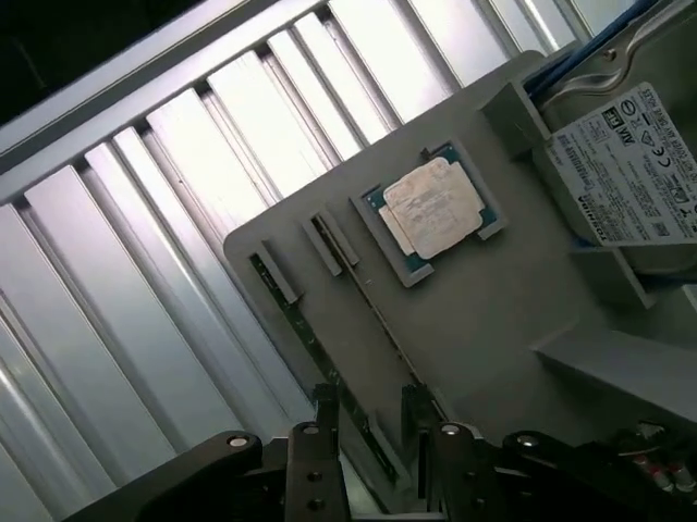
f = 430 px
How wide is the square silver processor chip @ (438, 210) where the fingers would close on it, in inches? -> Looks like 1.9 in.
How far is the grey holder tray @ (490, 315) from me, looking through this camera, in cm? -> Close to 23.7 cm.
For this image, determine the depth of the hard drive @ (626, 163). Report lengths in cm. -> Its depth is about 16.7 cm.
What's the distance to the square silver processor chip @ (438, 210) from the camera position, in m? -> It's roughly 0.222 m from the lens.
